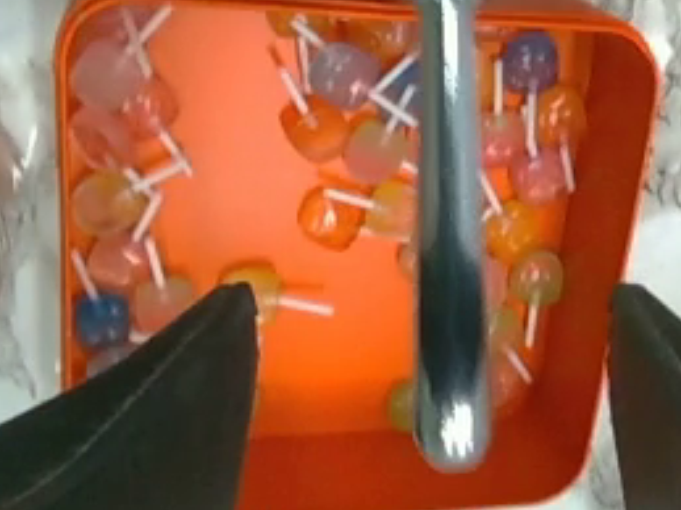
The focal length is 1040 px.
Straight-line distance, the surface at column 311, row 9 to the surface at column 248, row 103: 0.07 m.
The estimated depth of the surface at column 248, row 103 from the camera is 0.36 m.
Between the surface at column 122, row 132 and the surface at column 311, row 9, the one that lies farther from the camera is the surface at column 122, row 132.
The vector from the surface at column 511, row 69 to the surface at column 122, row 132 has a length of 0.14 m.
Along the camera's viewing axis, the surface at column 403, row 138 is 0.37 m out.
